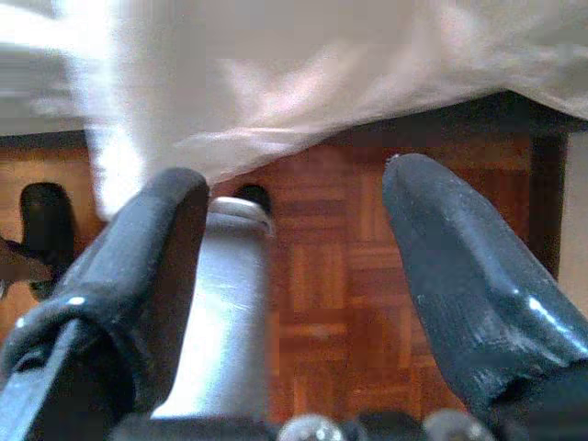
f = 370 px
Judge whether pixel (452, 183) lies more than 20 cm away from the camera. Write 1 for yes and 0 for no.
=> 0
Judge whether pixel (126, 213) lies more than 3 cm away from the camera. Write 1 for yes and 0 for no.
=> 1
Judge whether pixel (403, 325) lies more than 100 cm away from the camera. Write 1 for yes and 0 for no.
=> 0
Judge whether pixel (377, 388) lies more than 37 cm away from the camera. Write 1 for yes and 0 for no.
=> 1
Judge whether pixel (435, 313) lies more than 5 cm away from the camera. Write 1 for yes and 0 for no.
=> 1
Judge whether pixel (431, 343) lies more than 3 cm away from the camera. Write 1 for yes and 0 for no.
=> 1
